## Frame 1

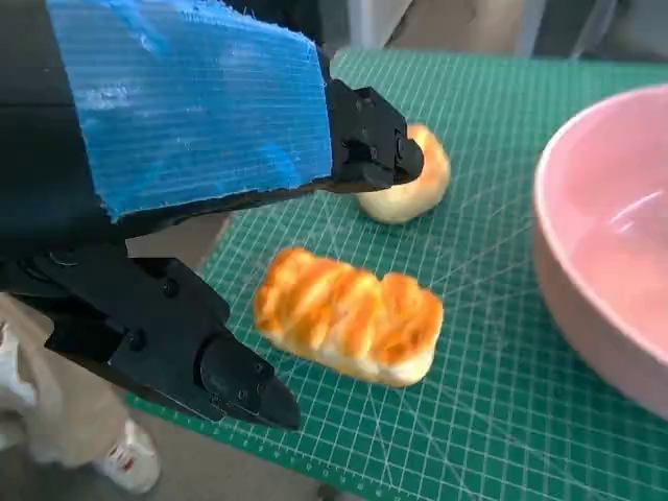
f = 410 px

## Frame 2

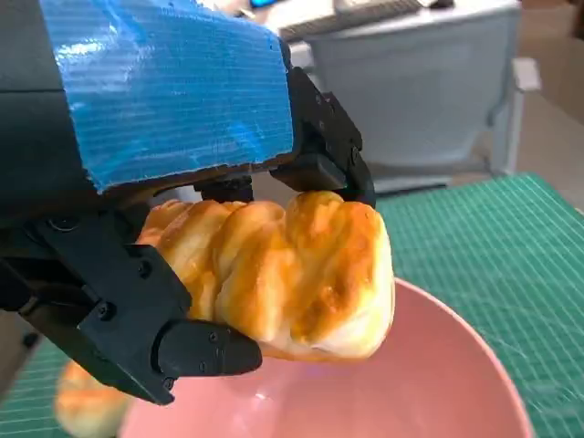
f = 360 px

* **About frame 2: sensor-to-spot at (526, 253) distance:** 353 millimetres
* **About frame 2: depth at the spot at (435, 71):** 802 millimetres
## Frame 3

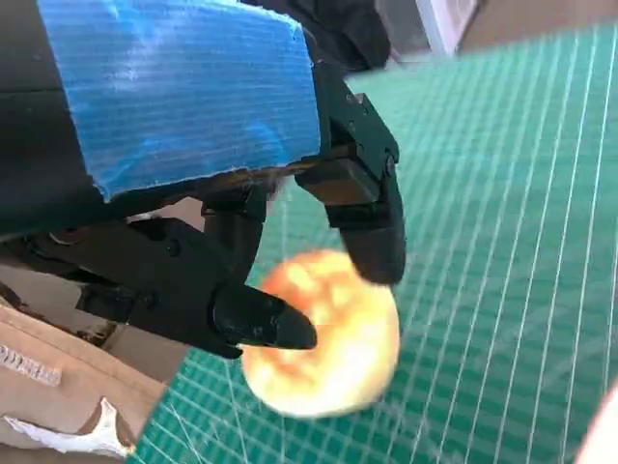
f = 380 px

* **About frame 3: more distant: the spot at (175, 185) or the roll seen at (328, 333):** the roll seen at (328, 333)
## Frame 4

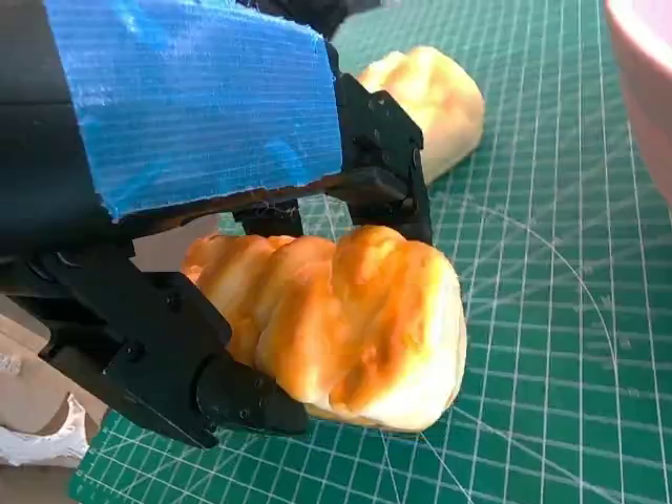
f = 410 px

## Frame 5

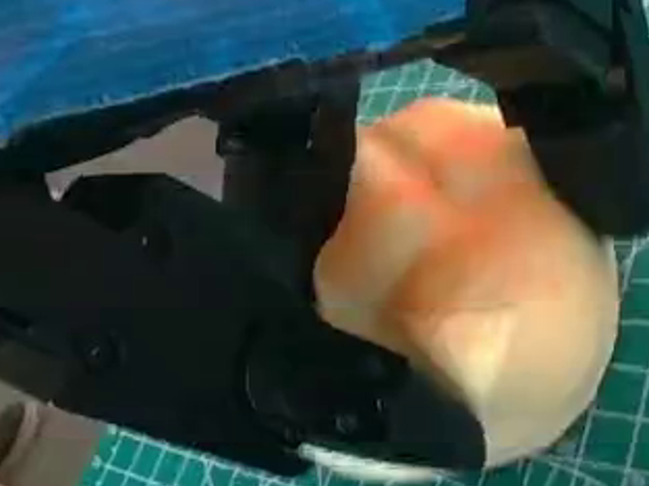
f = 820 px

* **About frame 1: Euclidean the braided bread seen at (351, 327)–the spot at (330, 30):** 1615 millimetres
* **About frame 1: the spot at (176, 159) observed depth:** 60 millimetres
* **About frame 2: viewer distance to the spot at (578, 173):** 1429 millimetres
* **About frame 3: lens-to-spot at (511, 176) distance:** 209 millimetres
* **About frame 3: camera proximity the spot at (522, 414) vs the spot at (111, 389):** the spot at (522, 414)
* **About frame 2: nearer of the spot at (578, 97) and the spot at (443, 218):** the spot at (443, 218)
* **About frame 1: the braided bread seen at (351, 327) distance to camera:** 217 millimetres
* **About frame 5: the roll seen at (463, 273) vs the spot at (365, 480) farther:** the spot at (365, 480)
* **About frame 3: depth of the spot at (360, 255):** 142 millimetres
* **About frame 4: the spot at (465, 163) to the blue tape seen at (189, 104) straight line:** 181 millimetres
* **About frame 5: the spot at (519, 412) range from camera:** 136 millimetres
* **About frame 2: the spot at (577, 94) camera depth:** 1947 millimetres
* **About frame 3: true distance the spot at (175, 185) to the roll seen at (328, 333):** 110 millimetres
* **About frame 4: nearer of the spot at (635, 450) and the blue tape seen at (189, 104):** the blue tape seen at (189, 104)
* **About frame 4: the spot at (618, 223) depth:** 160 millimetres
